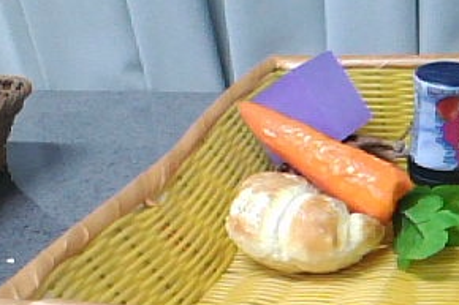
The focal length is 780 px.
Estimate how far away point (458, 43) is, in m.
0.72
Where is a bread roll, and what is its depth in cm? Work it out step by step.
Location: (284, 222)
Endpoints: (237, 195), (354, 261)
Size in the image = √((354 - 237)² + (261 - 195)²) = 134 px
Real size ≈ 7.7 cm
Depth = focal length · real size / size in the image = 780 · 7.7 / 134 = 44.8 cm
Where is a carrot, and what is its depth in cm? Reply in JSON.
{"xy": [358, 177], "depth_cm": 47.0}
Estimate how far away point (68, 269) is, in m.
0.36
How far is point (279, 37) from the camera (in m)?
0.76
